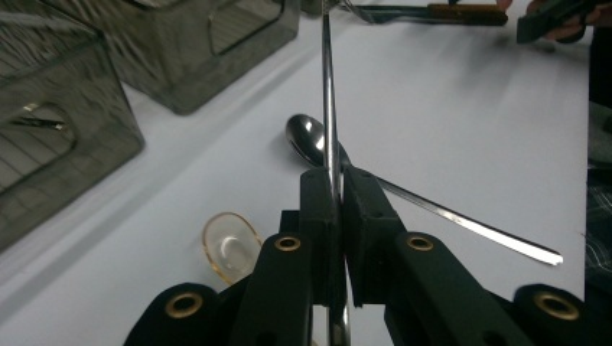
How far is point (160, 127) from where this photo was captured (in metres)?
0.215

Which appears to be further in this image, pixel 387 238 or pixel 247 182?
pixel 247 182

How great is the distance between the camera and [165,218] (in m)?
0.176

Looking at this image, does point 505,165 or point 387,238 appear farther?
point 505,165

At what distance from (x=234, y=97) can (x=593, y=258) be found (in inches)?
13.83

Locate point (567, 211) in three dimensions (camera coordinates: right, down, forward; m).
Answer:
(0.177, 0.026, 0.210)

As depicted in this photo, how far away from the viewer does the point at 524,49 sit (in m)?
0.336

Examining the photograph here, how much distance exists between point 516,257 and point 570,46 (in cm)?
30.4

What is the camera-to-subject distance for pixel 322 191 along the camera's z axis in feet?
0.295

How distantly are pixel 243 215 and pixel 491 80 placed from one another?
0.266 meters

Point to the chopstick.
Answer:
[328, 87]

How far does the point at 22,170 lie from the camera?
0.182m

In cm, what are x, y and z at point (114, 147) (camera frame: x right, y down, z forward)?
(-11.1, -1.5, 18.0)

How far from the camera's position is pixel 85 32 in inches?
5.98

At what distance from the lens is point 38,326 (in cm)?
13.9

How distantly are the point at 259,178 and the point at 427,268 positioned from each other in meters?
0.148

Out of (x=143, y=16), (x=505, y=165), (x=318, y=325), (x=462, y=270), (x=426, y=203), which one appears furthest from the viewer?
(x=505, y=165)

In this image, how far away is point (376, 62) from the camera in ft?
0.953
